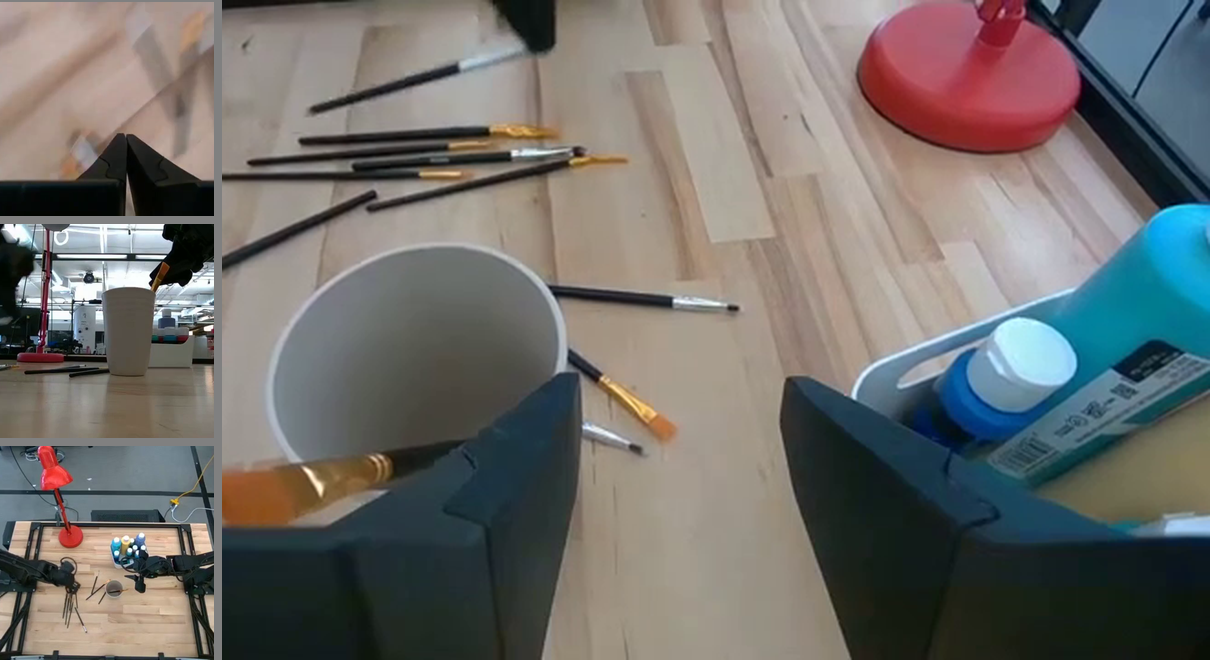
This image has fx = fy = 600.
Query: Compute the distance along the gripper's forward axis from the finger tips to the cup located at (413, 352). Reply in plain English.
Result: The cup located at (413, 352) lies ahead of the gripper tips, along the gripper axis, by 10.4 cm.
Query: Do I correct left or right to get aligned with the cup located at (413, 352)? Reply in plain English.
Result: Aligning the TCP with the cup located at (413, 352) requires a shift to the left.
